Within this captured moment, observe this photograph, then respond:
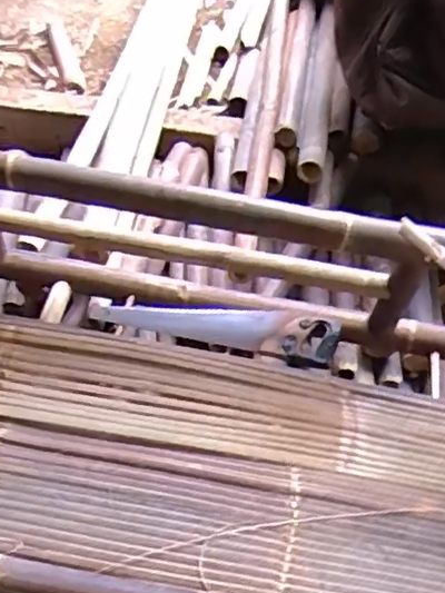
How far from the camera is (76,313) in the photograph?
1.474m

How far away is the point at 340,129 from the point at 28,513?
1249mm

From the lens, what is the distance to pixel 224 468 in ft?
3.876

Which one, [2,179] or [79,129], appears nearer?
[2,179]

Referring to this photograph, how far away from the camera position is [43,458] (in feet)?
3.819

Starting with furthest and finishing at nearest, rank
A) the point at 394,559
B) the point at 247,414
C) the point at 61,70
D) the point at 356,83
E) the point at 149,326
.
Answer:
the point at 61,70
the point at 356,83
the point at 149,326
the point at 247,414
the point at 394,559

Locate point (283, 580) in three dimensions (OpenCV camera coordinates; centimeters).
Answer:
(9.7, 45.5, 107.4)

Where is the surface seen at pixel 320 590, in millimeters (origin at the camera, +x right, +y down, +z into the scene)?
(158, 471, 1073)

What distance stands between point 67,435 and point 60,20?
137.3cm

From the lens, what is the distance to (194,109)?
201.5cm

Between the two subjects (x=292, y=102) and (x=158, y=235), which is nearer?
(x=158, y=235)

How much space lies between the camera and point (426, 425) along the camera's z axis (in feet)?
4.244

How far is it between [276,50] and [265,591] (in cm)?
170.7

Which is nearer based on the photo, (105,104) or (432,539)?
(432,539)

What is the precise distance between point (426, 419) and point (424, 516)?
8.00 inches

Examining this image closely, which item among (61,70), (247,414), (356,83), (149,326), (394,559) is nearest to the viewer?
(394,559)

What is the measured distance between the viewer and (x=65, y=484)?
114.0cm

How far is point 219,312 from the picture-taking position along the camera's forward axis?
1.413m

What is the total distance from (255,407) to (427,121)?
2.674 feet

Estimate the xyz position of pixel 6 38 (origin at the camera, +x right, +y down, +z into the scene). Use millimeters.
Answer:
(-625, -743, 2006)

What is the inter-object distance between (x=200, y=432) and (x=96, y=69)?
133.0cm

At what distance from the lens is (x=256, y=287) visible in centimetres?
149.4

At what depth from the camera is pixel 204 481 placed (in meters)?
1.167
